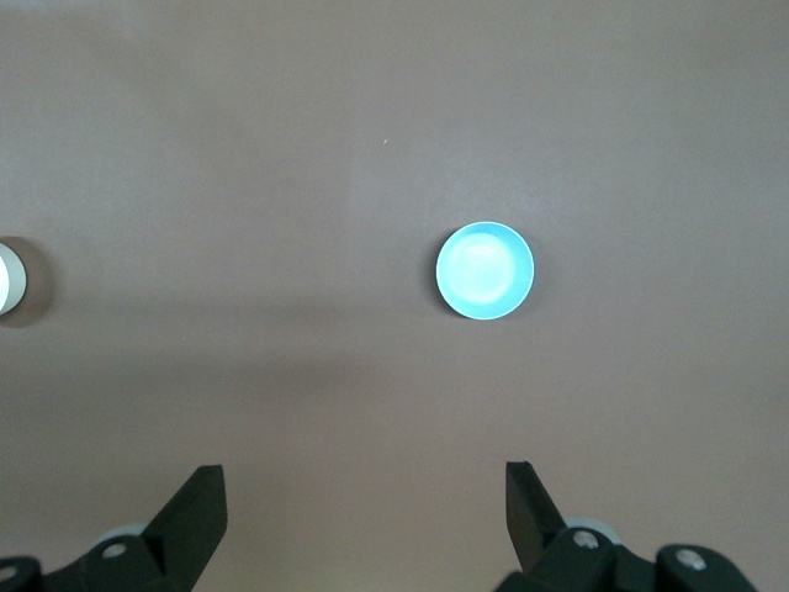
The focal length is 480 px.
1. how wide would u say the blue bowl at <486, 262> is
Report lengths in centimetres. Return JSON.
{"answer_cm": 12.1}
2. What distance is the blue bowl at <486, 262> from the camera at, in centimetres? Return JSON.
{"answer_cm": 62.4}
